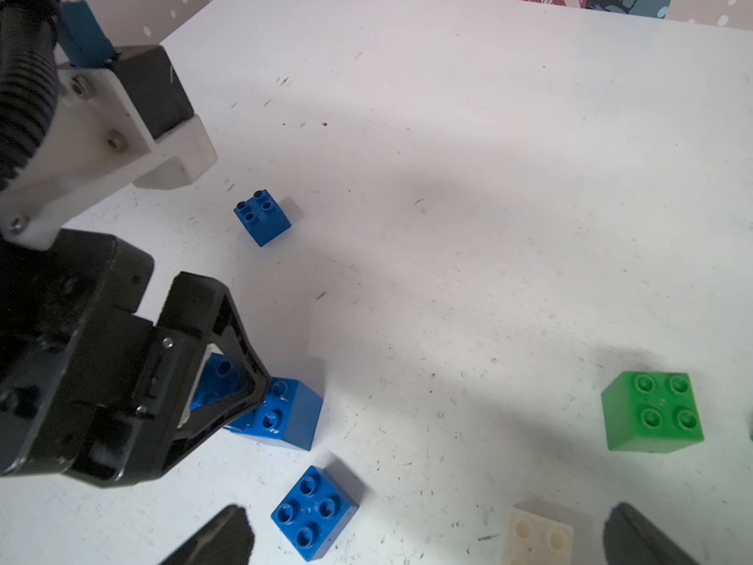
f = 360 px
> Is the blue brick located at (285,419) to the gripper's left or to its right?
left
> How far left/right must the TCP travel to sit in line with the blue lego assembly located at (313,514)?
6.2 centimeters to the left
> Forward gap along the gripper's axis between gripper tips and the blue lego assembly located at (313,514)?
6.6 centimeters
